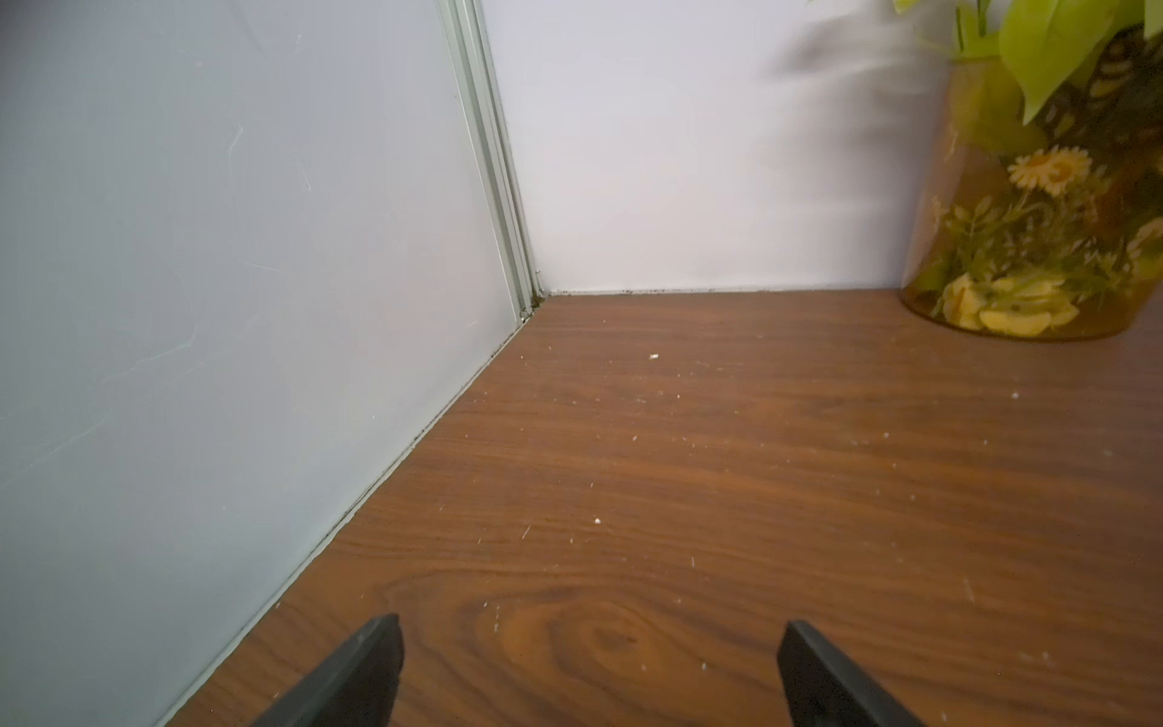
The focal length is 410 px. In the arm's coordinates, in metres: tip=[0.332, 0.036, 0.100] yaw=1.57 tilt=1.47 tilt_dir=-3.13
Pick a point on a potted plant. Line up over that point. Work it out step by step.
Potted plant: pixel (1039, 252)
Where the gripper would land: below the image
Gap right in the image ≈ 0.314 m
Gap up in the image ≈ 0.235 m
Image right, in the arm's axes = (cos(yaw), sin(yaw)) = (cos(1.57), sin(1.57)) = (0.001, 1.000)
Image up, in the arm's axes = (-sin(yaw), cos(yaw)) = (-1.000, 0.001)
Move = gap right × image right + gap up × image up = 0.314 × (0.001, 1.000) + 0.235 × (-1.000, 0.001) = (-0.235, 0.314) m
Target = tip + move = (0.332, 0.036) + (-0.235, 0.314) = (0.097, 0.350) m
Distance to move = √((-0.235)² + 0.314²) = 0.392 m
Lined up already (within 0.02 m)? 0.392 ≥ 0.02, so no
